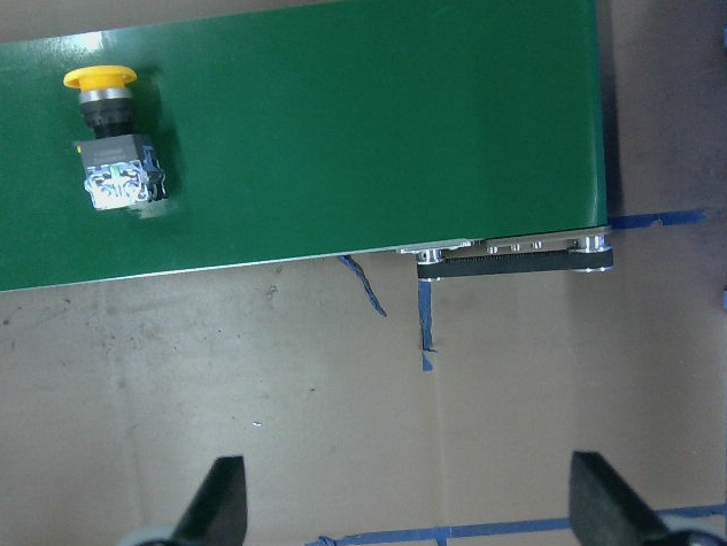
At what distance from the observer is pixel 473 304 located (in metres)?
0.41

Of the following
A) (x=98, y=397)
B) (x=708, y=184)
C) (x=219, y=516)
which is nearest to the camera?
(x=219, y=516)

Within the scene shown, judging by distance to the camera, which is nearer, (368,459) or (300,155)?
(300,155)

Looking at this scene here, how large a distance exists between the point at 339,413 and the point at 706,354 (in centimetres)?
29.1

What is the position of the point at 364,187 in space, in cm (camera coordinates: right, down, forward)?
(0.1, -5.3, 33.2)

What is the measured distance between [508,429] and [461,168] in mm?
219

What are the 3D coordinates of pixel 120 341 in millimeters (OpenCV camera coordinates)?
(-192, 54, 422)

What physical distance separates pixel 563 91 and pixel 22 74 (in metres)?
0.33

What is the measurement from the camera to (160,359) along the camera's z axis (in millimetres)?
423

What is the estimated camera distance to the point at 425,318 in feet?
1.36

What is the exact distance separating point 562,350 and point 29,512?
456mm

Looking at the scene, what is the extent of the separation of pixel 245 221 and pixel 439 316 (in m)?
0.17

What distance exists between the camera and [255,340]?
42.0cm

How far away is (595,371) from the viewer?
418 millimetres

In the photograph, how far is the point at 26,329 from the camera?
1.382ft

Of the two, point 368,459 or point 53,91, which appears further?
point 368,459

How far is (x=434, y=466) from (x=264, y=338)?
0.561 feet

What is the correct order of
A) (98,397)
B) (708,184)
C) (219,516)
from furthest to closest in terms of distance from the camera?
(98,397) > (708,184) > (219,516)

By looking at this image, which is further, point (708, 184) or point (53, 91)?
point (708, 184)

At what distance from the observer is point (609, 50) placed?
385mm

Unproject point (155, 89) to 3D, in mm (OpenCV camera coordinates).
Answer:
(-127, -113, 328)

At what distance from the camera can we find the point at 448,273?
36.1cm

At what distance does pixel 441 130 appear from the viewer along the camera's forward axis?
1.073 feet
